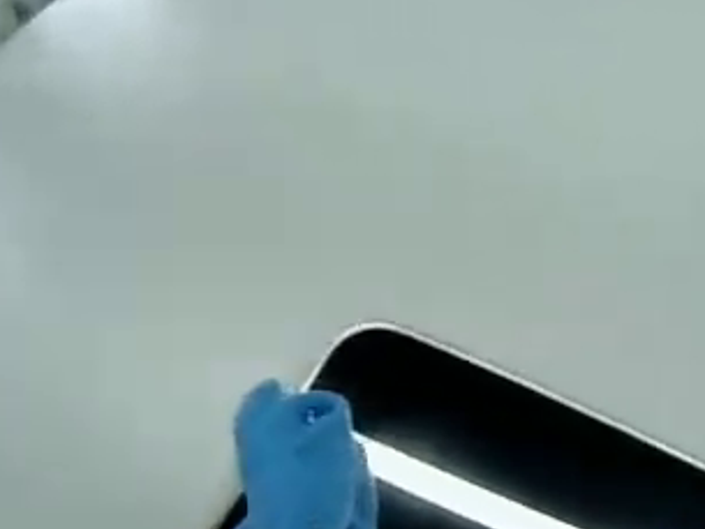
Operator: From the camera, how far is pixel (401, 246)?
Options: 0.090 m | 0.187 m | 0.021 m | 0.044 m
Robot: 0.187 m
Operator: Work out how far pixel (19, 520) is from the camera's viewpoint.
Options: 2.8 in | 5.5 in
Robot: 5.5 in
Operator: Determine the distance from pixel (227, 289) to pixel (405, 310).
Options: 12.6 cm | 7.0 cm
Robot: 7.0 cm
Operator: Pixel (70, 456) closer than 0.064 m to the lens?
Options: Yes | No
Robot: No
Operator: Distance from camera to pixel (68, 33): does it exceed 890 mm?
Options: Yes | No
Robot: No
